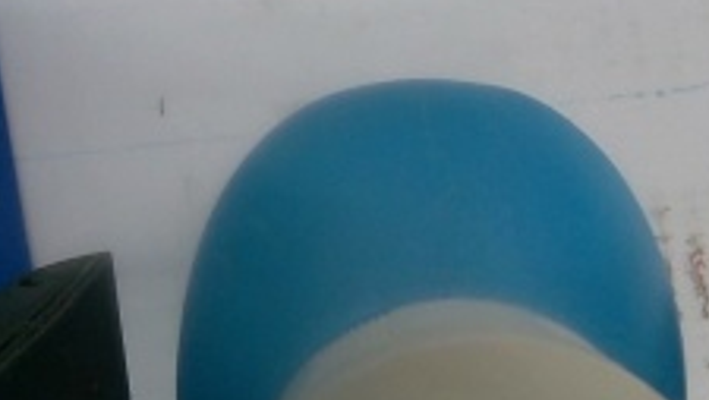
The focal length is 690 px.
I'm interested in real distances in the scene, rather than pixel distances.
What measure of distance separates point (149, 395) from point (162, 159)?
84 mm

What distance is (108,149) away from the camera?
0.778 feet

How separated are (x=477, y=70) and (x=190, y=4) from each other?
0.100 m

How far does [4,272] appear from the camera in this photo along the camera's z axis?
222mm

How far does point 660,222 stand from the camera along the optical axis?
0.782 ft

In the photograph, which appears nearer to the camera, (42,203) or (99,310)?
(99,310)

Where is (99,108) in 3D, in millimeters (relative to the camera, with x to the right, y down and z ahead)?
(-87, -31, 236)

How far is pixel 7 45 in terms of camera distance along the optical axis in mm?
235

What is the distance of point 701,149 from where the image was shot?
23.7 centimetres

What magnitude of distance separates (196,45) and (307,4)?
0.040 m

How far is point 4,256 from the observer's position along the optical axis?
223mm

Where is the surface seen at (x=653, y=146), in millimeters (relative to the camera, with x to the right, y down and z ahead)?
(104, -18, 237)

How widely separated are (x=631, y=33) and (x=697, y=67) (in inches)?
1.03

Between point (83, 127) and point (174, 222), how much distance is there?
0.146ft

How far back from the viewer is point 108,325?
0.093 metres

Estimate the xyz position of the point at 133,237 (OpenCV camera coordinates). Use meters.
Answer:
(-0.077, 0.013, 0.238)

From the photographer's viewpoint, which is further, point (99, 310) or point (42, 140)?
point (42, 140)

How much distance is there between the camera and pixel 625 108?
0.237 metres

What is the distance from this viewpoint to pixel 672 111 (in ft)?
0.777

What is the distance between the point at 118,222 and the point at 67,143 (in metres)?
0.032
